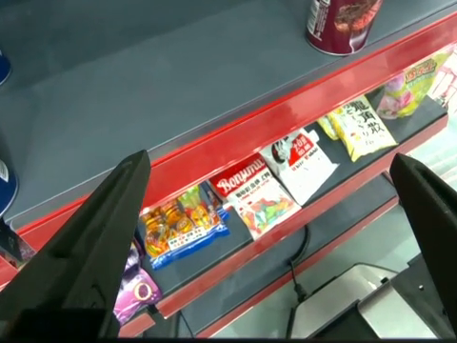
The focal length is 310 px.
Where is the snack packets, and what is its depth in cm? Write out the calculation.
Position in the image: (259, 191)
Edge pixels: (235, 209), (274, 178)
Size in the image = √((274 − 235)² + (209 − 178)²) = 50 px
Actual size ≈ 10.9 cm
Distance from the camera = focal length × actual size ÷ size in the image = 310 × 10.9 ÷ 50 = 67.6 cm
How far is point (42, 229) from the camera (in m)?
0.232
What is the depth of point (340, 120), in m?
0.783
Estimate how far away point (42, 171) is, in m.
0.251
